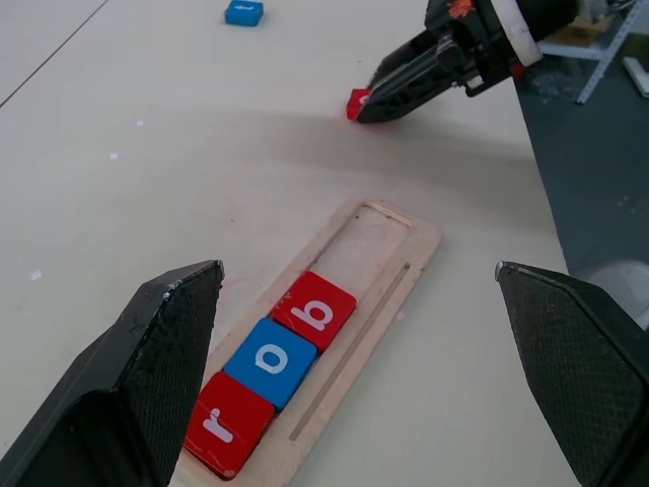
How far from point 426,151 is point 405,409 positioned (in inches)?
6.68

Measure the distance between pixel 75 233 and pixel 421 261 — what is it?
0.186m

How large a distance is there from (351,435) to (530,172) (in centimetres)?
20.6

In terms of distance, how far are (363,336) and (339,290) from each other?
0.080 feet

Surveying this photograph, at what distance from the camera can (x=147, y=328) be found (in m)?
0.066

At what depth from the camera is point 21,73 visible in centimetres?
29.5

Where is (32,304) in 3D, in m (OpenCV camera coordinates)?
(-0.138, 0.029, 0.189)

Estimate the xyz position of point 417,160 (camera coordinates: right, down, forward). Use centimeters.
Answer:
(6.2, -5.5, 26.5)

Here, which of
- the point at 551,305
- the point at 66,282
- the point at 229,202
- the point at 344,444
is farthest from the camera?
the point at 229,202

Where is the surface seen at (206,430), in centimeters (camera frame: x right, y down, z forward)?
(-4.6, 7.3, 15.5)

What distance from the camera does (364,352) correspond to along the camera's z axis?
18.4 cm

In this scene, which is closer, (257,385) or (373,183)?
(257,385)

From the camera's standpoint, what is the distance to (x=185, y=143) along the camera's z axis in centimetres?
26.1

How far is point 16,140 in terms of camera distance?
253 mm

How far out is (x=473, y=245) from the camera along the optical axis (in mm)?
227

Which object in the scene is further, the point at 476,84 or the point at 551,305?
the point at 476,84

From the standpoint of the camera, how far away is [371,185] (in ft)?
0.819

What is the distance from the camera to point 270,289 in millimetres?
200

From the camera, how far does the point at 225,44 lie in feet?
1.102

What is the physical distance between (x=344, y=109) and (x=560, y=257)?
0.173 m

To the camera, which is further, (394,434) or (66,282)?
(66,282)

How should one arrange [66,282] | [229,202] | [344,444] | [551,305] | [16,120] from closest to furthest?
1. [551,305]
2. [344,444]
3. [66,282]
4. [229,202]
5. [16,120]

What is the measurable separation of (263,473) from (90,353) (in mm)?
114
